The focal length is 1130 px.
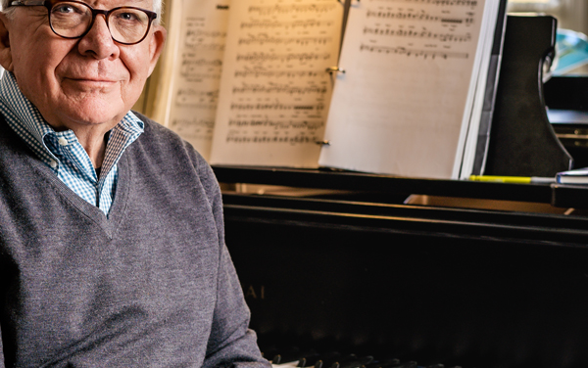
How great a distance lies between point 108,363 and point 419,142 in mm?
854

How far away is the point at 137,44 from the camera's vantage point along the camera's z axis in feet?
4.88

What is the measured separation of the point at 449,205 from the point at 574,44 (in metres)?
1.69

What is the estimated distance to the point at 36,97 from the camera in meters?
1.43

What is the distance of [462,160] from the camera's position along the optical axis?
6.63 feet

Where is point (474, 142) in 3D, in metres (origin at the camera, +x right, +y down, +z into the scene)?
(0.32, -0.07, 2.03)

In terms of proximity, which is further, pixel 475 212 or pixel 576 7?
pixel 576 7

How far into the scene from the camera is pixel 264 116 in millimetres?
2229

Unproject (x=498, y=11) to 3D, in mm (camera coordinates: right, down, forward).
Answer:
(368, -312, 2046)

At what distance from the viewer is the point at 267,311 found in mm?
2144

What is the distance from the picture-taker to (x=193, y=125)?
234 cm

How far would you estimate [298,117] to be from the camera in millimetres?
2203

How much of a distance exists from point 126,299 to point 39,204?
0.16m

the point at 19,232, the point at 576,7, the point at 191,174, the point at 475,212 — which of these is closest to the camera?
the point at 19,232

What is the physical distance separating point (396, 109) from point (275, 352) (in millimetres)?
499

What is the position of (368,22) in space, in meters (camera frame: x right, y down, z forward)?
(0.14, -0.31, 2.15)

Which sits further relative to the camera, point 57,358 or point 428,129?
point 428,129

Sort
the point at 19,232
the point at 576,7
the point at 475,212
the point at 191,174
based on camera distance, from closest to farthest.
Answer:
the point at 19,232 → the point at 191,174 → the point at 475,212 → the point at 576,7

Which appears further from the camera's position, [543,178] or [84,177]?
[543,178]

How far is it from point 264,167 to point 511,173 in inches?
18.9

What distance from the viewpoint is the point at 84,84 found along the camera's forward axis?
1.42 metres

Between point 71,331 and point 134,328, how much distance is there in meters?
0.09

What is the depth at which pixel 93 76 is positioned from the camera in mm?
1426
